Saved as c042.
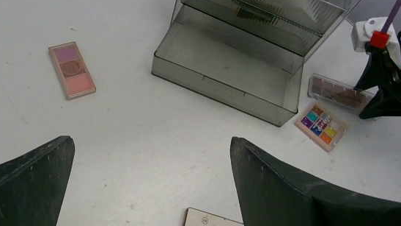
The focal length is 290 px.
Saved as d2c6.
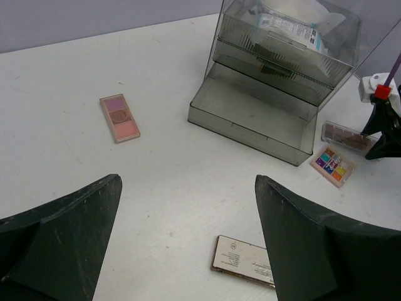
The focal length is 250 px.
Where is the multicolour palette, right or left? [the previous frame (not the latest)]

Right

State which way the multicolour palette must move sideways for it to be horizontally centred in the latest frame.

Left

